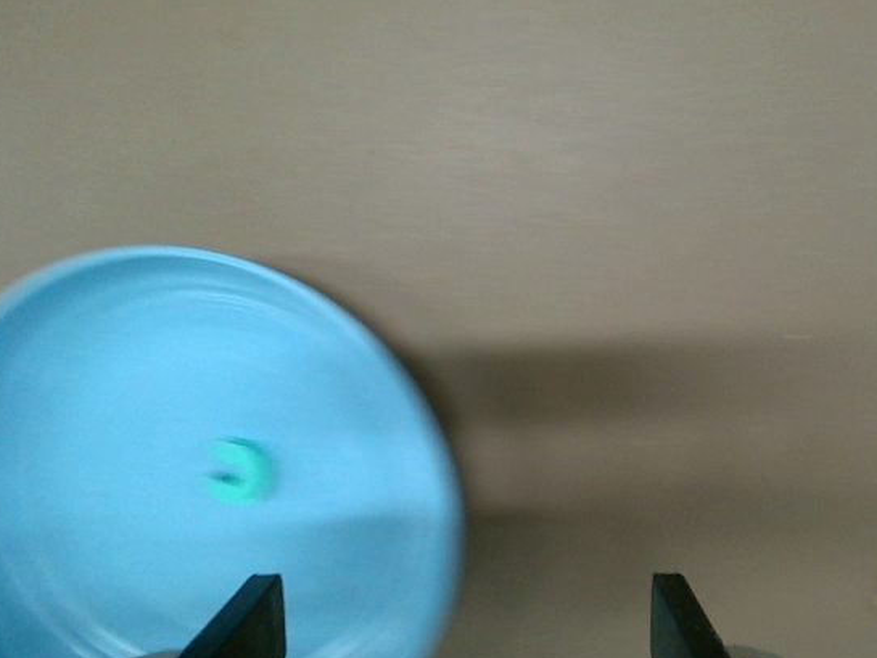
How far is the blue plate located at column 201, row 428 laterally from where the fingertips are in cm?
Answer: 10.9 to the left
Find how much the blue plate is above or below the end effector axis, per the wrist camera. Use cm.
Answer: 2.5 up
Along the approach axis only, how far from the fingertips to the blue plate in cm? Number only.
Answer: 7.9
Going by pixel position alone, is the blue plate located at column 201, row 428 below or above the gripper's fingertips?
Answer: above
